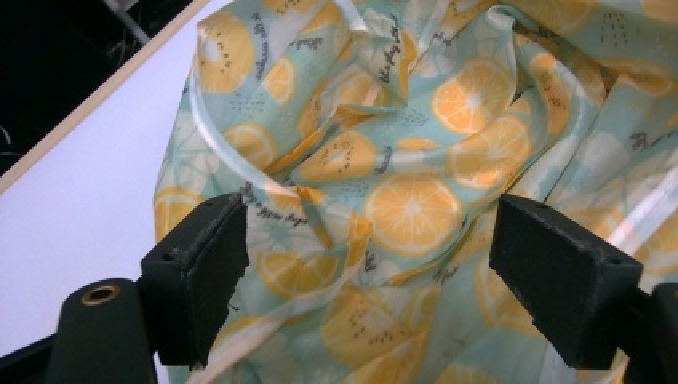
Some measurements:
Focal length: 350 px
What's the distance to the fabric seen at (408, 199) from the camera position? In inches, please.
=> roughly 7.7 inches
What's the distance from my viewpoint to the point at (547, 165)? In inches, please.
=> roughly 6.1 inches
Which is closer: the point at (634, 207), the point at (381, 216)?
=> the point at (634, 207)
How far away from the viewer does the point at (514, 253) sit? In inches, please.
=> roughly 3.4 inches
In this picture, how far from the camera is the point at (498, 135)? In inches, please.
=> roughly 7.2 inches
When you look at this picture and think about how far things are from the camera, which would you say is nearer, the point at (566, 127) or the point at (37, 71)?
=> the point at (566, 127)
